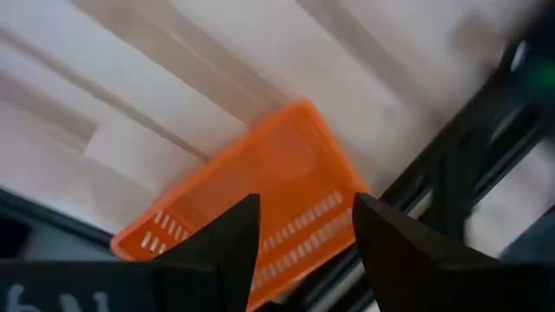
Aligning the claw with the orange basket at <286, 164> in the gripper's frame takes 0.5 cm left and 3.6 cm down.
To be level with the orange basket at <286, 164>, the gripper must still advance 13.2 cm.
